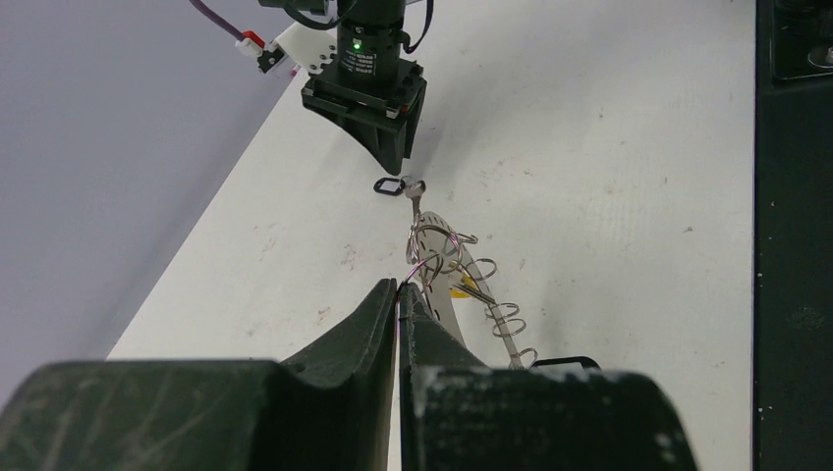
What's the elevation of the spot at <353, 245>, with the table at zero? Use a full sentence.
The spot at <353, 245> is 0.0 inches above the table.
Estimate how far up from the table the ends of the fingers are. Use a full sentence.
To bring its tips level with the table, the hand must descend 7.7 inches.
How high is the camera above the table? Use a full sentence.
The camera is 12.2 inches above the table.
